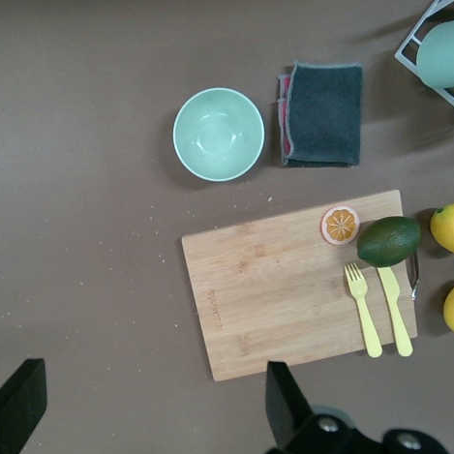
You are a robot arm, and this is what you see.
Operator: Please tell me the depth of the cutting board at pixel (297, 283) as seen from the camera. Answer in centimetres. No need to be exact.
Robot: 57 cm
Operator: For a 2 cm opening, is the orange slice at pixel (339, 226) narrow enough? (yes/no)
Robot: no
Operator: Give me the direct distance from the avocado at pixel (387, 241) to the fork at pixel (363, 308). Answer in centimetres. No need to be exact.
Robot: 13 cm
